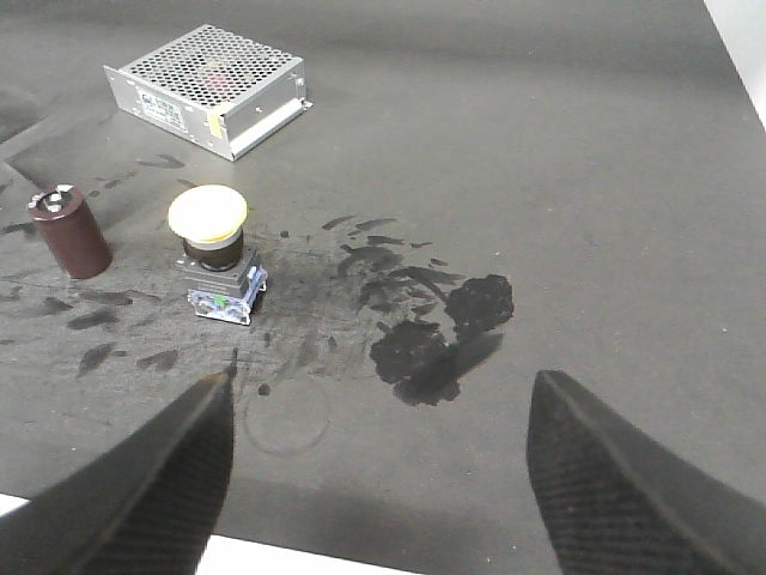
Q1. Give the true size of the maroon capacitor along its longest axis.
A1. 2.2 inches

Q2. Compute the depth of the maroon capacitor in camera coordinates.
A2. 13.2 inches

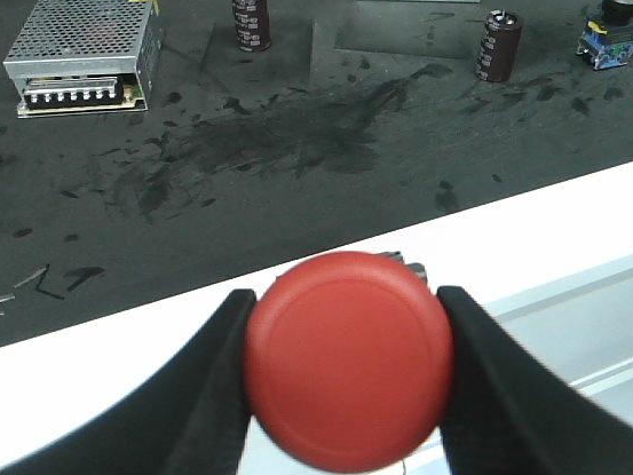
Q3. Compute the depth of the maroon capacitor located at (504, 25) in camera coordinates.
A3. 17.7 inches

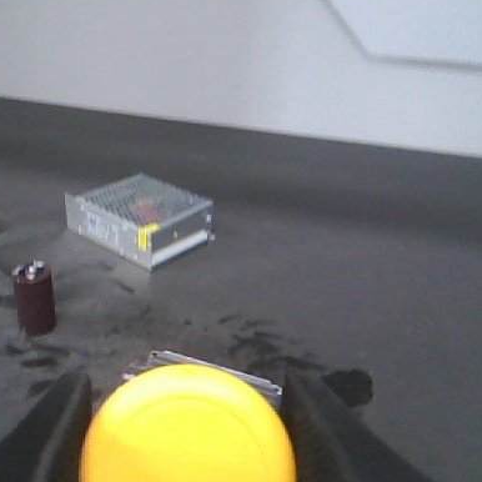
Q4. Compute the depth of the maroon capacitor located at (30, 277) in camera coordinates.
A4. 18.7 inches

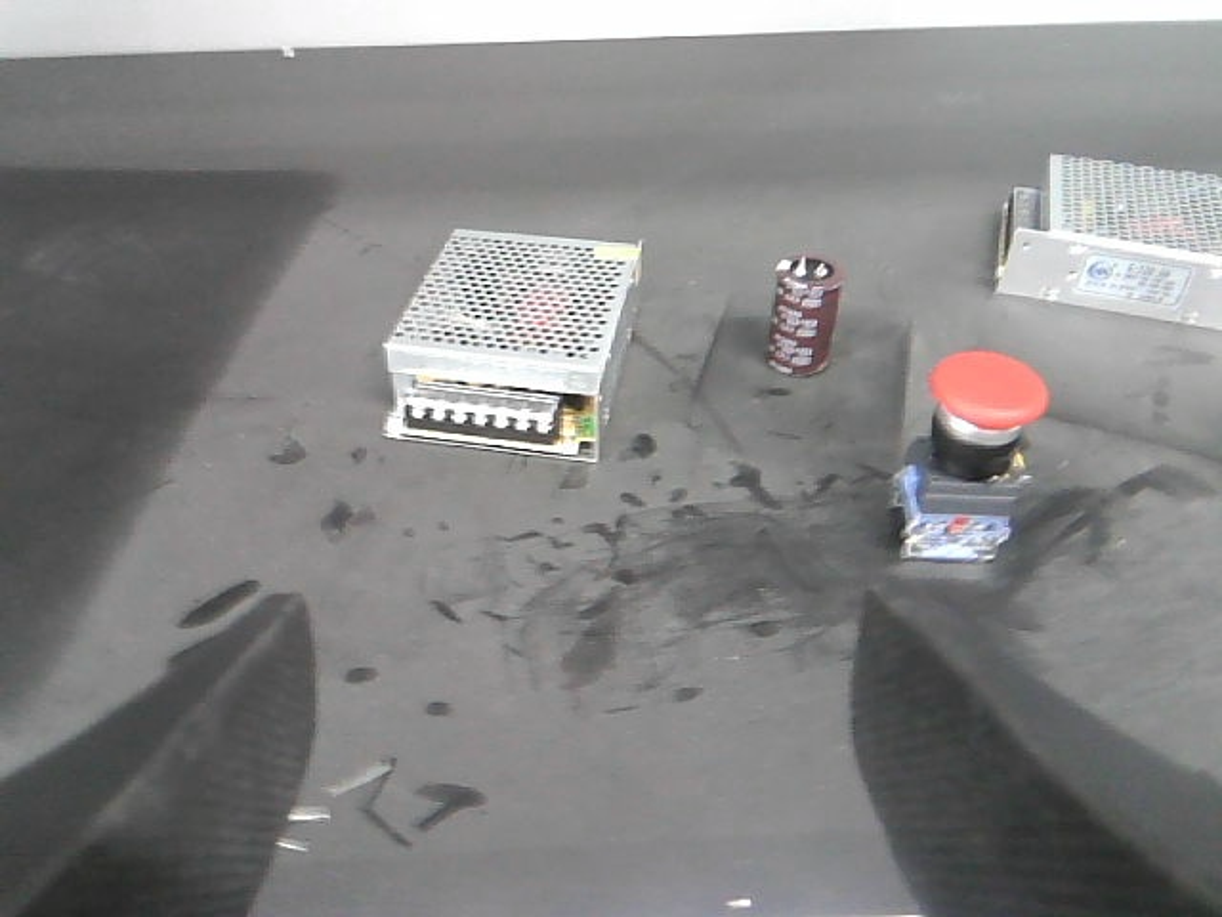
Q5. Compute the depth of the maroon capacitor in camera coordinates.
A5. 17.0 inches

